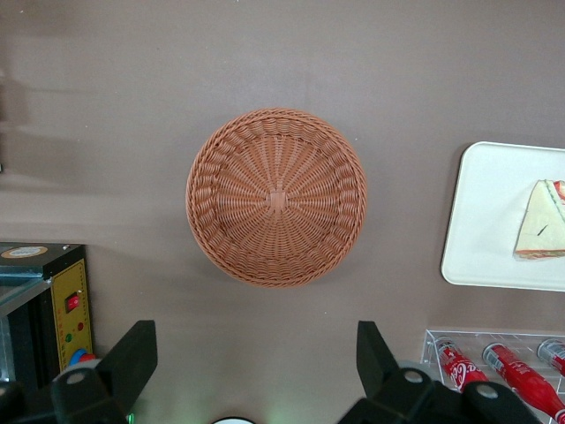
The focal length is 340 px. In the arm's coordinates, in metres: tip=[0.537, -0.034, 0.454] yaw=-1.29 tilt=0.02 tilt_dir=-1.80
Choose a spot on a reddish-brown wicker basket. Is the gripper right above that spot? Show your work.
Reddish-brown wicker basket: at (275, 196)
Going straight down, the gripper lands at: (271, 202)
Gap right in the picture ≈ 0.008 m
Gap up in the picture ≈ 0.009 m
Picture right, in the arm's axes = (cos(yaw), sin(yaw)) = (cos(-1.29), sin(-1.29)) = (0.277, -0.961)
Picture up, in the arm's axes = (-sin(yaw), cos(yaw)) = (0.961, 0.277)
Move = gap right × picture right + gap up × picture up = 0.008 × (0.277, -0.961) + 0.009 × (0.961, 0.277) = (0.011, -0.005) m
Goal = tip + move = (0.537, -0.034) + (0.011, -0.005) = (0.548, -0.039) m
Length of the move = √(0.011² + (-0.005)²) = 0.012 m
Lined up (within 0.02 m)? 0.012 < 0.02, so yes
